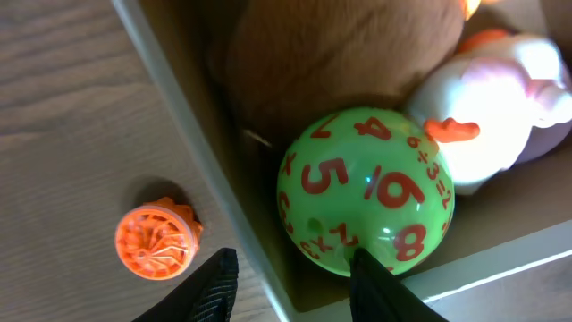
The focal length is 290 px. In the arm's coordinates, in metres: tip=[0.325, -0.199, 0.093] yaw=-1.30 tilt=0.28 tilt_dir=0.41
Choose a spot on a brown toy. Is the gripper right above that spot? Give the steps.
Brown toy: pixel (340, 62)
Going straight down, the gripper lands at: (292, 185)
Offset right in the picture: about 0.018 m
Offset up in the picture: about 0.069 m
Picture right, in the arm's axes = (cos(yaw), sin(yaw)) = (cos(-1.30), sin(-1.30)) = (0.267, -0.964)
Picture up, in the arm's axes = (-sin(yaw), cos(yaw)) = (0.964, 0.267)
Move = offset right * picture right + offset up * picture up = 0.018 * (0.267, -0.964) + 0.069 * (0.964, 0.267) = (0.071, 0.001) m
Target = tip + move = (0.325, -0.199) + (0.071, 0.001) = (0.396, -0.198) m
Distance to move = sqrt(0.071^2 + 0.001^2) = 0.071 m
Lined up (within 0.02 m)? 0.071 >= 0.02, so no
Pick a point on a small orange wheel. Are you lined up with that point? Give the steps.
Small orange wheel: pixel (154, 241)
Going straight down, the gripper lands at: (292, 185)
Offset right in the picture: about -0.087 m
Offset up in the picture: about -0.033 m
Picture right, in the arm's axes = (cos(yaw), sin(yaw)) = (cos(-1.30), sin(-1.30)) = (0.267, -0.964)
Picture up, in the arm's axes = (-sin(yaw), cos(yaw)) = (0.964, 0.267)
Move = offset right * picture right + offset up * picture up = -0.087 * (0.267, -0.964) + (-0.033) * (0.964, 0.267) = (-0.055, 0.075) m
Target = tip + move = (0.325, -0.199) + (-0.055, 0.075) = (0.270, -0.124) m
Distance to move = sqrt((-0.055)^2 + 0.075^2) = 0.093 m
Lined up (within 0.02 m)? 0.093 >= 0.02, so no
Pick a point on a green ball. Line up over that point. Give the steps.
Green ball: pixel (366, 193)
Going straight down, the gripper lands at: (292, 185)
Offset right in the picture: about 0.026 m
Offset up in the picture: about 0.023 m, after correcting for the viewing angle (in raw pixels, the point is below the landing spot)
Picture right, in the arm's axes = (cos(yaw), sin(yaw)) = (cos(-1.30), sin(-1.30)) = (0.267, -0.964)
Picture up, in the arm's axes = (-sin(yaw), cos(yaw)) = (0.964, 0.267)
Move = offset right * picture right + offset up * picture up = 0.026 * (0.267, -0.964) + 0.023 * (0.964, 0.267) = (0.029, -0.019) m
Target = tip + move = (0.325, -0.199) + (0.029, -0.019) = (0.354, -0.218) m
Distance to move = sqrt(0.029^2 + (-0.019)^2) = 0.035 m
Lined up already (within 0.02 m)? 0.035 >= 0.02, so no
